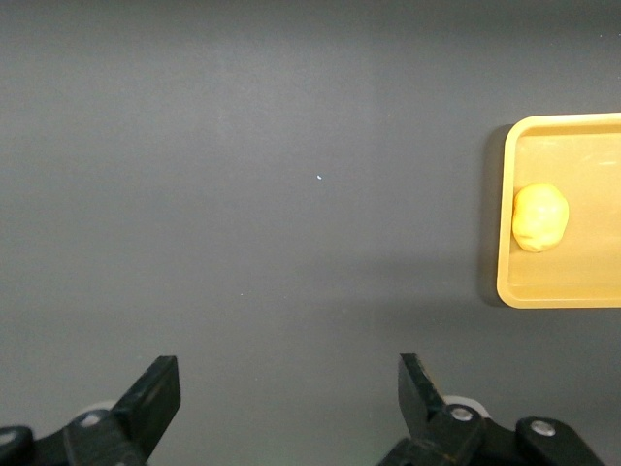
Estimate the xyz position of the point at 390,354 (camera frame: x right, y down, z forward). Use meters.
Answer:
(0.120, 0.183, 0.584)

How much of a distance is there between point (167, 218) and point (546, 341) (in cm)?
60.3

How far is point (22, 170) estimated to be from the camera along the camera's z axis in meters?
0.57

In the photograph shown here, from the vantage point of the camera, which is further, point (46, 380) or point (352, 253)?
point (46, 380)

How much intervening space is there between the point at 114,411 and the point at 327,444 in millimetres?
588

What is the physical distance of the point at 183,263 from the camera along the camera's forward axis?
0.58 metres

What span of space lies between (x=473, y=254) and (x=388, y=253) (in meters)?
0.12

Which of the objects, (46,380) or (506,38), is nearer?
(506,38)

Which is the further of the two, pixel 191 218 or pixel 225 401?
pixel 225 401

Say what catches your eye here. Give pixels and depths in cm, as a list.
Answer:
- tray [567, 281]: 54.4 cm
- potato [539, 218]: 48.1 cm

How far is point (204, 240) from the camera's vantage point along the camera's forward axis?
0.57 m

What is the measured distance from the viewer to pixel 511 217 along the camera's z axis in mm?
509

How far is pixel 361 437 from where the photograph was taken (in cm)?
61.3

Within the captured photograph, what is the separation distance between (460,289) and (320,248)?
21.7 cm

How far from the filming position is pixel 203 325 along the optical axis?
1.950 ft

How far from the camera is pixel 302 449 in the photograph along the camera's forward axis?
62.4 centimetres

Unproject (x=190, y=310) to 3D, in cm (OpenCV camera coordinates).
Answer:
(-19.3, 11.5, 59.1)

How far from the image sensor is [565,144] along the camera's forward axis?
1.671ft
